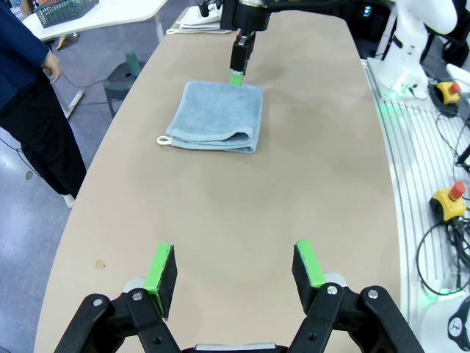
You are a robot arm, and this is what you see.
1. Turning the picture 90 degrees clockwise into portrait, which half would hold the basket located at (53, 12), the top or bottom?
top
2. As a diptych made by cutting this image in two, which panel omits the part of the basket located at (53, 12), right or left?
right
